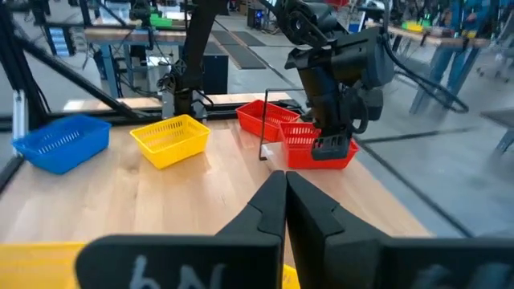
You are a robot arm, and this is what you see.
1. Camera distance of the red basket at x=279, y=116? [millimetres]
786mm.
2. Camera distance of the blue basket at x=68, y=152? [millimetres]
544mm.
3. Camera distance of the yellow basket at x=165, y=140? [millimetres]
656mm.
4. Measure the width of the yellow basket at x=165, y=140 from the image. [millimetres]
159mm.
